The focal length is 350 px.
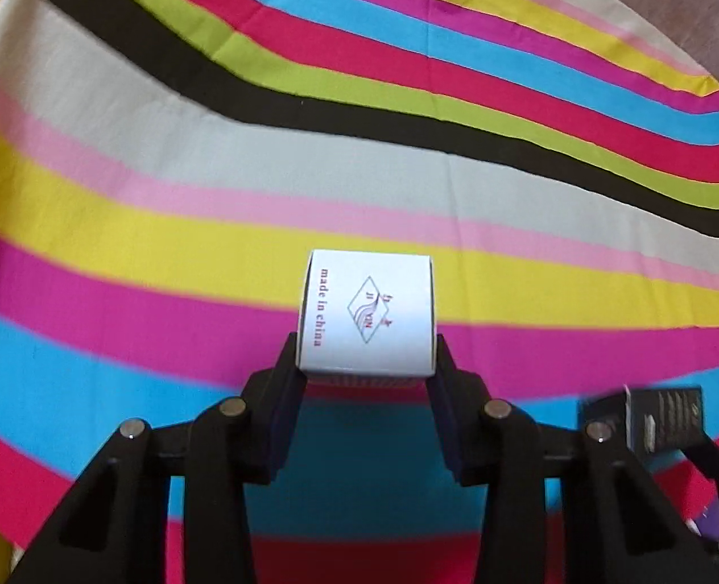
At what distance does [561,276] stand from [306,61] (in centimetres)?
25.8

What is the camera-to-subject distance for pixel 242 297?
0.514ft

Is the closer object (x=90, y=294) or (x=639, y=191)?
(x=90, y=294)

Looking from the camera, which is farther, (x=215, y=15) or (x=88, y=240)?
(x=215, y=15)

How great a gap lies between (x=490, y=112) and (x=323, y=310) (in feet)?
0.866

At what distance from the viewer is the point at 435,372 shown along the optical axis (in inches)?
3.81

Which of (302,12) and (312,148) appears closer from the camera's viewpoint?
(312,148)

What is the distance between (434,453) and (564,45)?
478 millimetres

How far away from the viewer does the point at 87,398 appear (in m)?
0.120

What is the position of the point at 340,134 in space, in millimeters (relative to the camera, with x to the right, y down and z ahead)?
(-13, -105, 217)

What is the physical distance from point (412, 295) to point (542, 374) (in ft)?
0.349

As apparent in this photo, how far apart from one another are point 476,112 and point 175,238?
0.838 ft

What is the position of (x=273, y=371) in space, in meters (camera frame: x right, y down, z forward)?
(-0.024, 0.022, 0.094)

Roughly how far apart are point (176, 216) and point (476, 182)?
0.189 metres

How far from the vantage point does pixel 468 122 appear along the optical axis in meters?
0.251

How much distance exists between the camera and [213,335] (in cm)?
14.7

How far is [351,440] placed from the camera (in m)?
0.137

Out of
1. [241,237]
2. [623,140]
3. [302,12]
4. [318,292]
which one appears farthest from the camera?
[623,140]

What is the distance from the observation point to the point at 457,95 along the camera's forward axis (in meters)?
0.269

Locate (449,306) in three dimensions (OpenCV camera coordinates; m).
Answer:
(0.045, 0.008, 0.172)

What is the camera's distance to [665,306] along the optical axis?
0.657 ft

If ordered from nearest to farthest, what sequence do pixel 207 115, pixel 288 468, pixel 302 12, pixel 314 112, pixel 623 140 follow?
pixel 288 468 < pixel 207 115 < pixel 314 112 < pixel 302 12 < pixel 623 140

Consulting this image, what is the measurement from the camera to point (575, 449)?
0.064 metres
